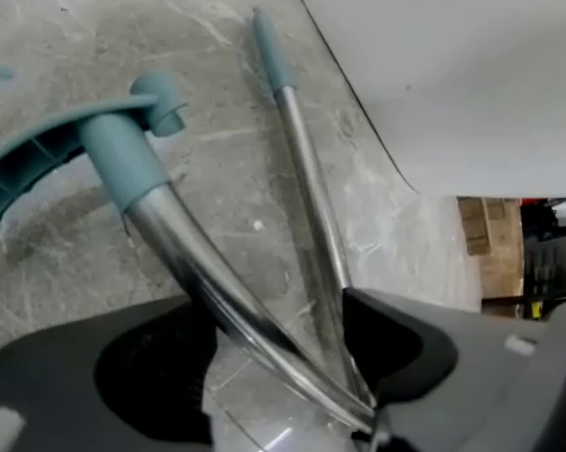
Q: Is the spot at (308, 15) nearer to the point the photo was taken from than the broom stick @ (300, 151)? Return JSON.
A: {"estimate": false}
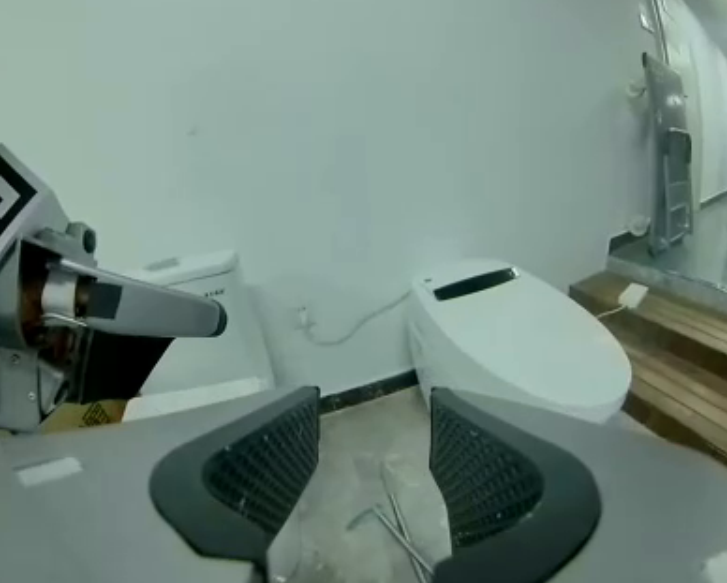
Q: Is the spot at (238, 100) nearer to the point the photo was taken from than the spot at (544, 186)? Return JSON.
A: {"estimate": true}
